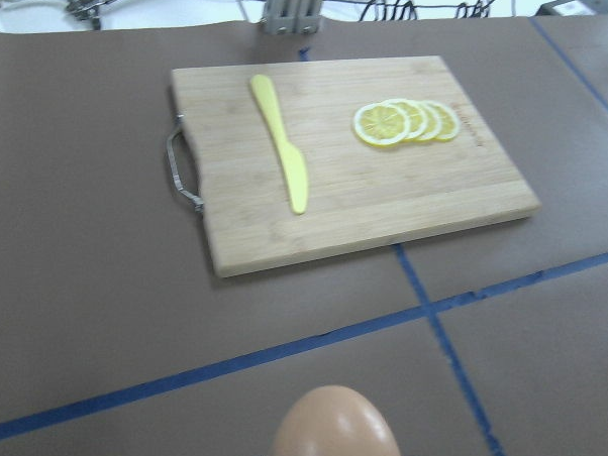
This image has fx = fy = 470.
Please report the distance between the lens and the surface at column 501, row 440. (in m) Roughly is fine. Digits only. 0.36
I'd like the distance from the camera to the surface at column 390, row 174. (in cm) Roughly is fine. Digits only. 47
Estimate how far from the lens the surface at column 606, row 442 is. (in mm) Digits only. 383
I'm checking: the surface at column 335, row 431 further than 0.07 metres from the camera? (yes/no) yes
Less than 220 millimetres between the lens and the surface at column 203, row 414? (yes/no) no
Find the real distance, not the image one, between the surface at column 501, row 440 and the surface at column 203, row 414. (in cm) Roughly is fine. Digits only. 23
